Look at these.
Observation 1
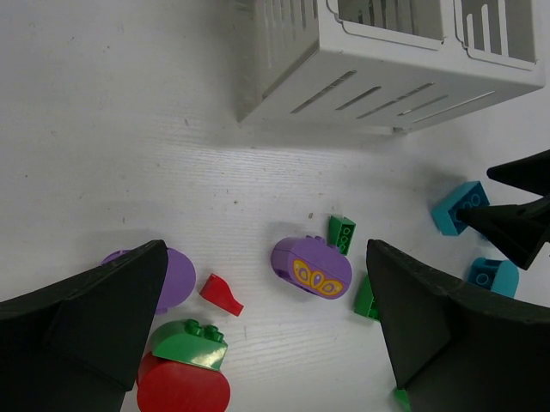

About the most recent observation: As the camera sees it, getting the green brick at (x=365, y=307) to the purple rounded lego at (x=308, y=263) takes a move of 56 mm left, 45 mm up and 40 mm back.
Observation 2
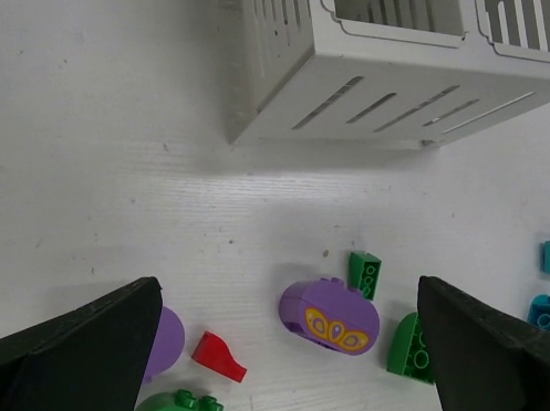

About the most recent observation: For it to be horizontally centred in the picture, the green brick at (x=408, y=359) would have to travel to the left.
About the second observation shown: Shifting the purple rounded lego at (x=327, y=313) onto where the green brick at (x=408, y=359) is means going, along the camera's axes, 62 mm right, 41 mm down and 39 mm forward.
